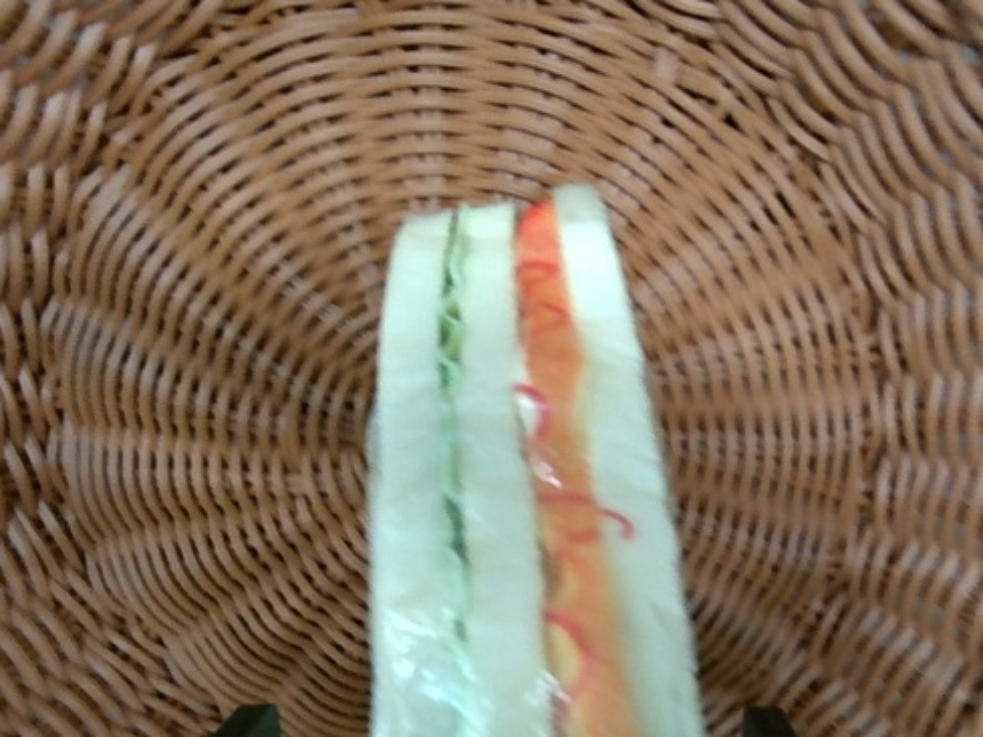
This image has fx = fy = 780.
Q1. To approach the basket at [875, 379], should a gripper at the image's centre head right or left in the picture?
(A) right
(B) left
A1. A

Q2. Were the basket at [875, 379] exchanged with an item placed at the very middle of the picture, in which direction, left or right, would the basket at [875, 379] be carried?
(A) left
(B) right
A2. A

